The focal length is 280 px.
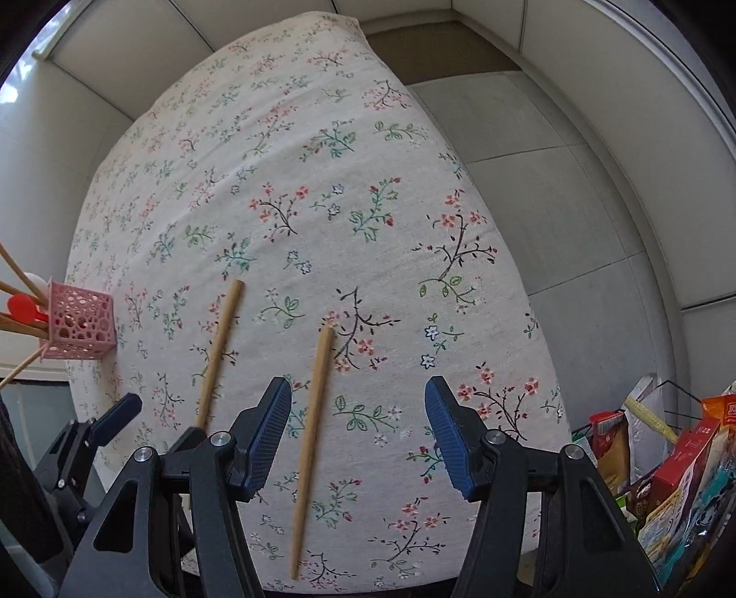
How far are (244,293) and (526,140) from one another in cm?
66.2

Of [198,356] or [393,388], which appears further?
[198,356]

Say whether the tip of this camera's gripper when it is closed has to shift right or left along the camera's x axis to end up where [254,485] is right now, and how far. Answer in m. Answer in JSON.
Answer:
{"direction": "left", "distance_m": 0.032}

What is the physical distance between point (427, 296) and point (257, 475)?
0.141 m

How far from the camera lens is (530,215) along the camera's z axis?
1.514 ft

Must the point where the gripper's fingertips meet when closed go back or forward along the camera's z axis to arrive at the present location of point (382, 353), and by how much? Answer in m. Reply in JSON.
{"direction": "forward", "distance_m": 0.050}

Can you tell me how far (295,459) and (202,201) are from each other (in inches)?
9.72

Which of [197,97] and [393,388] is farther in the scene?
[197,97]

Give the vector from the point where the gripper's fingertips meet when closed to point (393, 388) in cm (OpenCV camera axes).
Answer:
(2.1, 1.3, 4.5)

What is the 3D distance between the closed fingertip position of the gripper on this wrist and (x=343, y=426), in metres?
0.065

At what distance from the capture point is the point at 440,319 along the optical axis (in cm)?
17.2

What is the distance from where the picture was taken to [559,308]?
431mm

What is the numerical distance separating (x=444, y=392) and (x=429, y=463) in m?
0.089

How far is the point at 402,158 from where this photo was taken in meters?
0.189

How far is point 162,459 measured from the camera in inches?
2.62

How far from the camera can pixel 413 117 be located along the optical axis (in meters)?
0.195

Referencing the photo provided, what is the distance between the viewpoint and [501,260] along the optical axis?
0.168 metres

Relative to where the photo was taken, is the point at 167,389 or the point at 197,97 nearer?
the point at 167,389

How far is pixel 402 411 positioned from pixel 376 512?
82 mm

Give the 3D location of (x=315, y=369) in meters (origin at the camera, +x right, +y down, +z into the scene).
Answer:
(-0.029, 0.039, 0.182)

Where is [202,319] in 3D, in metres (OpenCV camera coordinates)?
(-0.135, 0.007, 0.215)

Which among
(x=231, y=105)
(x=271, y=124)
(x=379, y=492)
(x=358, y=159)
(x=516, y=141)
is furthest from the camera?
(x=516, y=141)

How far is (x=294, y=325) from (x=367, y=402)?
0.073 meters

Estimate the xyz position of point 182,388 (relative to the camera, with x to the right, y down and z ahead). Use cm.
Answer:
(-16.0, 7.0, 21.3)

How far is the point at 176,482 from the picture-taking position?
61 mm

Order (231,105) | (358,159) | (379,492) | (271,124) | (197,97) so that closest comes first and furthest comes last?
(379,492)
(358,159)
(271,124)
(231,105)
(197,97)

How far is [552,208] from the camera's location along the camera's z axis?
0.451 m
